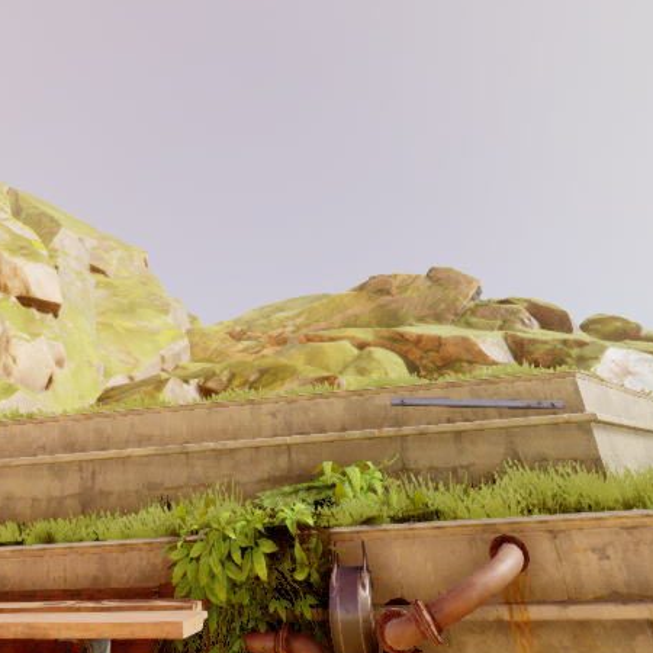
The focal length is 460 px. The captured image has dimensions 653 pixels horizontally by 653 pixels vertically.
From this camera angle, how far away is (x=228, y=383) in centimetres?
1043

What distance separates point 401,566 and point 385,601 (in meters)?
0.28

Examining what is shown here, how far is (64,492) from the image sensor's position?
5.52 meters

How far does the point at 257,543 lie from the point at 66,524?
272 cm

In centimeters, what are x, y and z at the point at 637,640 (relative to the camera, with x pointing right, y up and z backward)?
(200, -205, -330)

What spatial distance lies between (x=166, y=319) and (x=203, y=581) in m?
15.2

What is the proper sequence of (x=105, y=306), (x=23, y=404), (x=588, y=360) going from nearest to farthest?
(x=23, y=404)
(x=588, y=360)
(x=105, y=306)

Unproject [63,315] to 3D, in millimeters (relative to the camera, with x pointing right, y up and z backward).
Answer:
(-7851, 313, -12992)

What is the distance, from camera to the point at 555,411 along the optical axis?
588 centimetres

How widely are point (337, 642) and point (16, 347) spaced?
9.82 m

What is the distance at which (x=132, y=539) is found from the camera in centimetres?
424

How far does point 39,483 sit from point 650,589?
20.3 feet

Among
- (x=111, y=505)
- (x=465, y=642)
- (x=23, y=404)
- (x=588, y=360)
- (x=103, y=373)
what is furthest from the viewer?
(x=103, y=373)

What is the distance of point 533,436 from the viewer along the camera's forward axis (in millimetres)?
5778

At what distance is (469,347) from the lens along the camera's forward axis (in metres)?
13.6

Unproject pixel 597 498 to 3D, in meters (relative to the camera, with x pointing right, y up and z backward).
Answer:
(2.13, -1.38, -4.00)

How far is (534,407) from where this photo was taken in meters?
5.88

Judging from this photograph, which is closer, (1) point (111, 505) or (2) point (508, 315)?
(1) point (111, 505)

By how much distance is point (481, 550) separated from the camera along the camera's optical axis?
142 inches

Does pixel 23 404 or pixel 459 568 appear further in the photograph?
pixel 23 404

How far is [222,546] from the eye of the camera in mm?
3702

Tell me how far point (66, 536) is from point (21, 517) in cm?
100

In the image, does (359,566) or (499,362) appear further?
(499,362)
